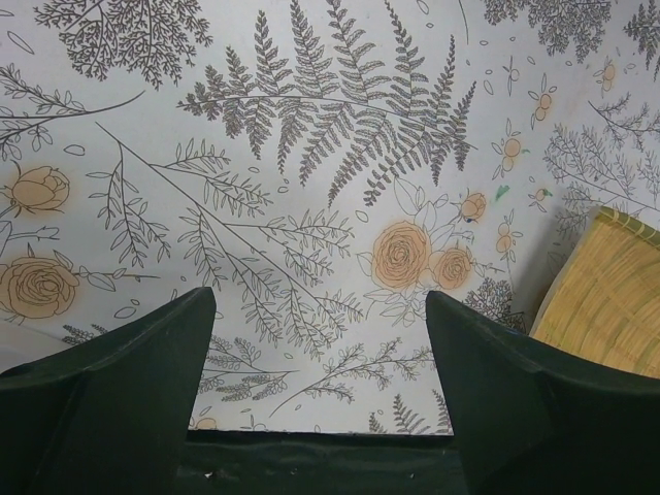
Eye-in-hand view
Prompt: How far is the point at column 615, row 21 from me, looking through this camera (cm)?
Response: Close to 25.6 centimeters.

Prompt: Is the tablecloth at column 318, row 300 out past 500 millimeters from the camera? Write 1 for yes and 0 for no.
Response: 0

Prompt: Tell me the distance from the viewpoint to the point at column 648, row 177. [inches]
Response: I'd say 12.2 inches.

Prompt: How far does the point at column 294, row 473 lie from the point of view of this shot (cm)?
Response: 24.0 centimeters, roughly.

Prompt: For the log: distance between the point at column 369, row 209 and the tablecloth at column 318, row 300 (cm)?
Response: About 5.6 centimeters apart.

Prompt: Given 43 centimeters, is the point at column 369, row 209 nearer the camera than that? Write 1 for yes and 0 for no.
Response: 1

